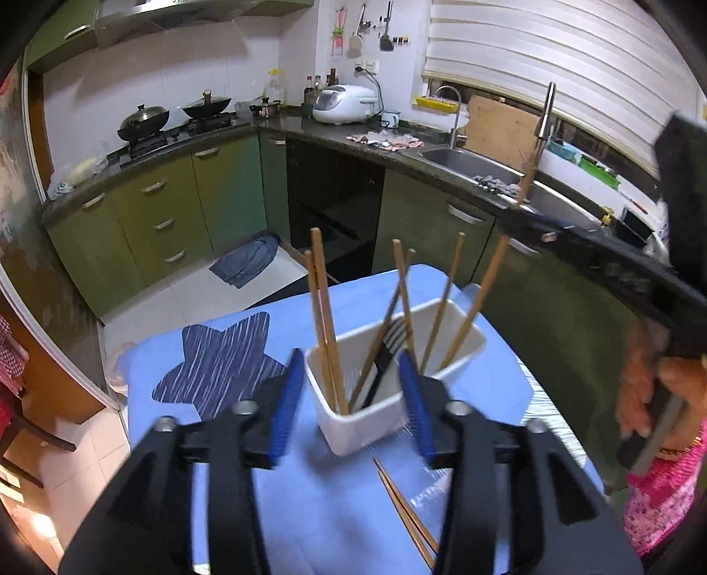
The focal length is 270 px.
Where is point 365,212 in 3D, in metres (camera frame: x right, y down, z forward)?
(0.055, -0.303, 1.027)

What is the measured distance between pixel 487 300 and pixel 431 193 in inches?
15.14

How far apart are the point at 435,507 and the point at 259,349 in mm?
315

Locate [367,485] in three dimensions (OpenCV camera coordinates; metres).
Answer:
(0.018, 0.218, 0.247)

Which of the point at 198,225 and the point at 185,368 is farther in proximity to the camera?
the point at 198,225

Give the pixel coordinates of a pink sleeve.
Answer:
[665,508]

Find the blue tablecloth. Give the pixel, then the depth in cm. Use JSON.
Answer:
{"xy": [294, 508], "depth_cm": 22.1}

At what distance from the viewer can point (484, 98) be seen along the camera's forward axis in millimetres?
907

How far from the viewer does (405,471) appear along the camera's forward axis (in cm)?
26.1

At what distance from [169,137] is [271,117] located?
649 millimetres

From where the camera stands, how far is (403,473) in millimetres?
258

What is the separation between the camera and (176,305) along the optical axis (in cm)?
132.0

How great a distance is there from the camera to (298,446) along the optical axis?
0.907 ft

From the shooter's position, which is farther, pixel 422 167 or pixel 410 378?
pixel 422 167

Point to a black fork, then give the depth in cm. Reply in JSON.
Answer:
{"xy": [389, 343], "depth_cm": 22.1}

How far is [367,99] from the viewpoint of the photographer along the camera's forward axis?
1140 mm

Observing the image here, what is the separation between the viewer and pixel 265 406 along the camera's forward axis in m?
0.078

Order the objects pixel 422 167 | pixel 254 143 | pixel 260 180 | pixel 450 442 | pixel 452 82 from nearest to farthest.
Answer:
pixel 450 442
pixel 422 167
pixel 452 82
pixel 254 143
pixel 260 180

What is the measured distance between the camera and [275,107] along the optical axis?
1397 millimetres

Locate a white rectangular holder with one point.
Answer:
(375, 420)

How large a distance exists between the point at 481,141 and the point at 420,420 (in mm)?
1265
